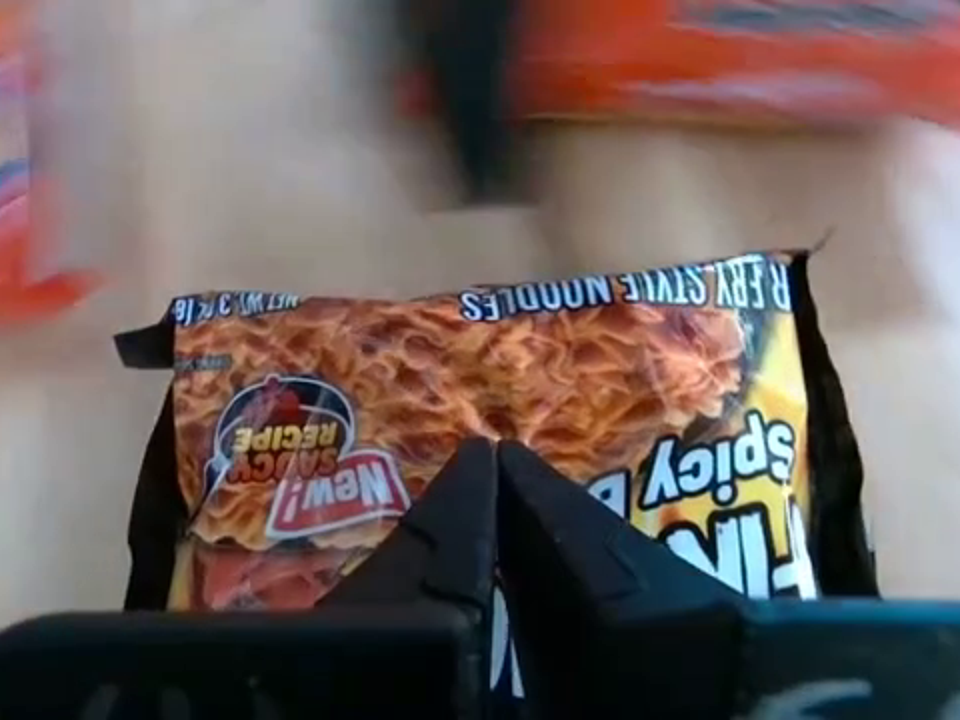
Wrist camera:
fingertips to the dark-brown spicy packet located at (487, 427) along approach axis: 0.2 inches.
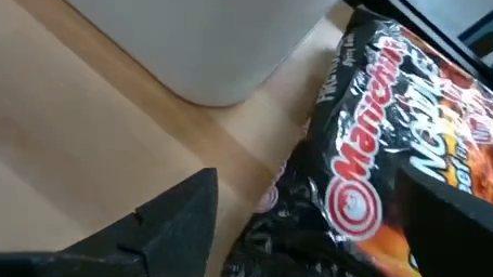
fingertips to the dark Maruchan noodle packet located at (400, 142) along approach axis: 1.4 inches.
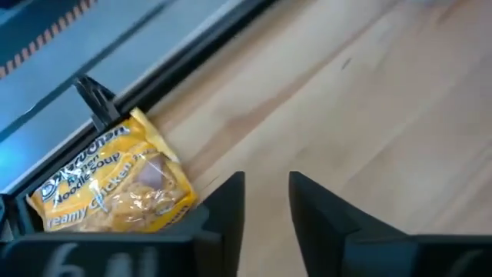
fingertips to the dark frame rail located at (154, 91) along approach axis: 6.4 inches.
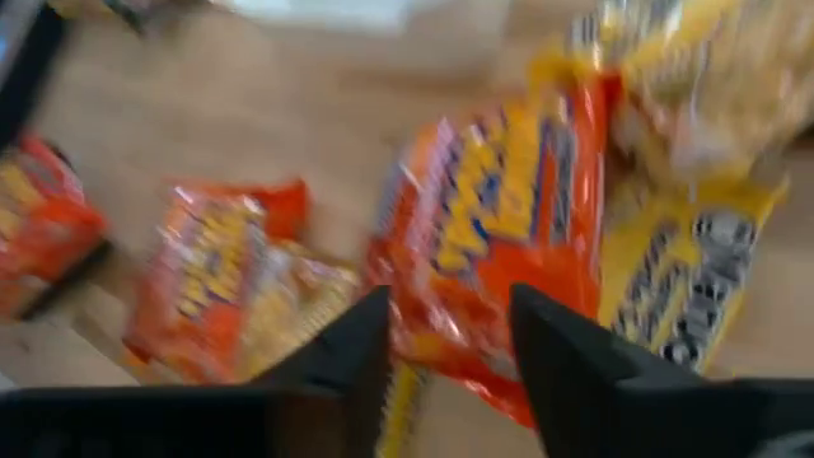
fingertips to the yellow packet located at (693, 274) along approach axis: 2.9 inches.
